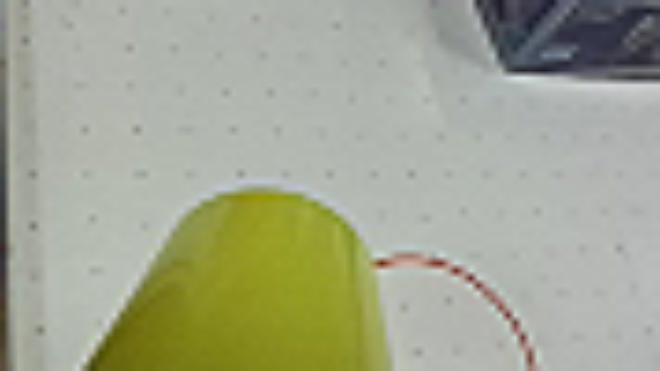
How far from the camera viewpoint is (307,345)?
0.422 ft

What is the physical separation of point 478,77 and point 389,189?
115 millimetres

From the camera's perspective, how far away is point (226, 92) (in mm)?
371

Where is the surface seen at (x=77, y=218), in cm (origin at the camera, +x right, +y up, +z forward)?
(-11.9, -1.6, 30.7)

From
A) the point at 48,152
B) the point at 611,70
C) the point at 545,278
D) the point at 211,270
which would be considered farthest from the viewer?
the point at 611,70

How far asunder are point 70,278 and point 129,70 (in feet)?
0.40

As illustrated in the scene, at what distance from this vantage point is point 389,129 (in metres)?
0.40

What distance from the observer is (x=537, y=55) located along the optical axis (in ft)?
1.47

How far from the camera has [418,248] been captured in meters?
0.37

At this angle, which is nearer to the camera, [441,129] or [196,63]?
[196,63]

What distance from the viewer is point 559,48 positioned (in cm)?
44.6

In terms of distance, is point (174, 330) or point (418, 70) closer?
point (174, 330)

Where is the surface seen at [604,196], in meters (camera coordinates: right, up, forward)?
(0.170, -0.008, 0.436)

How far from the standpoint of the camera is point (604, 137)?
461mm

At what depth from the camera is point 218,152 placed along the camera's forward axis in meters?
0.35

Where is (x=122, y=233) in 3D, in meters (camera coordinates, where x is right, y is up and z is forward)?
(-0.099, -0.023, 0.311)

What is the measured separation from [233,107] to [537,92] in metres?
0.21

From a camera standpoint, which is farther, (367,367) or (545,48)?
(545,48)

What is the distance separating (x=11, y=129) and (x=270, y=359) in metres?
0.25

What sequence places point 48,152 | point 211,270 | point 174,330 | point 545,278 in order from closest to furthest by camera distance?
point 174,330, point 211,270, point 48,152, point 545,278

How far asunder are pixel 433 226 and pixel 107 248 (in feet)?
0.58

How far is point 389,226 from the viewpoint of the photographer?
36.9 centimetres

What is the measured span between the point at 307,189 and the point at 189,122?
0.07 metres
